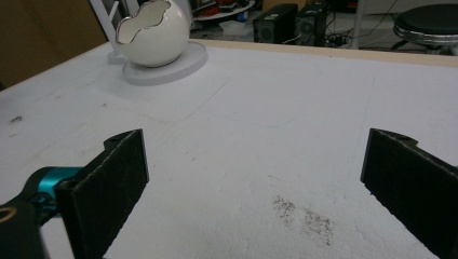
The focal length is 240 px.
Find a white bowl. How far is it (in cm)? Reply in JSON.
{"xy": [151, 32], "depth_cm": 37.4}
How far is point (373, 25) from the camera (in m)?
1.740
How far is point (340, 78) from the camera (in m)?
0.328
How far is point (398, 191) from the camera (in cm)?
7.7
